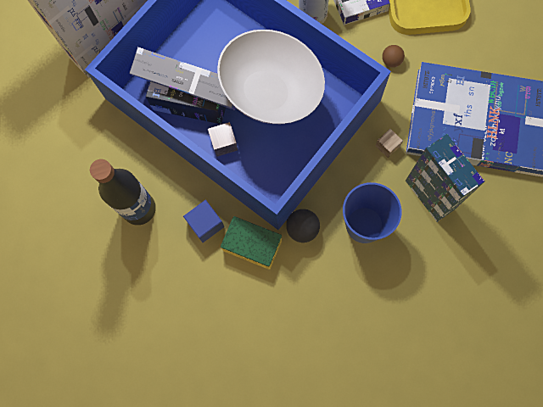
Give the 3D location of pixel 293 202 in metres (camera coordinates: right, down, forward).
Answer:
(0.035, -0.002, 1.034)

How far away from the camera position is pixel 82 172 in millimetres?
1128

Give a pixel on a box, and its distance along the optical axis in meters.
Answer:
(179, 76), 1.064 meters

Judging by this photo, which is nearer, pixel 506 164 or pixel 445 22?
pixel 506 164

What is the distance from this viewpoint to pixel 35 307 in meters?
1.07

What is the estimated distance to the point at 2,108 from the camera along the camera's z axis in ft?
3.81

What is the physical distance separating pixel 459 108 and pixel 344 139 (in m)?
0.21

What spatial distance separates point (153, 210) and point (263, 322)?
0.27 metres

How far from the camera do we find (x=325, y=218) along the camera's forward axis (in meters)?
1.09

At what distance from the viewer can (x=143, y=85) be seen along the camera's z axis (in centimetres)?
116.2

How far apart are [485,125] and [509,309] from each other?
0.32m

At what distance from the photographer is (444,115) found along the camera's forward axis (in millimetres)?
1101

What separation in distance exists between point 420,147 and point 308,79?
22.5 centimetres

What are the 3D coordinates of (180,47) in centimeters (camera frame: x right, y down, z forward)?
(-16.9, -29.0, 117.9)

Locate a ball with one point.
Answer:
(303, 225)

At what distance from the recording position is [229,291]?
3.507 ft

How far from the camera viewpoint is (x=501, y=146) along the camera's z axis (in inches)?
42.70

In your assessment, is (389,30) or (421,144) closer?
(421,144)

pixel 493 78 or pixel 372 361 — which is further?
pixel 493 78
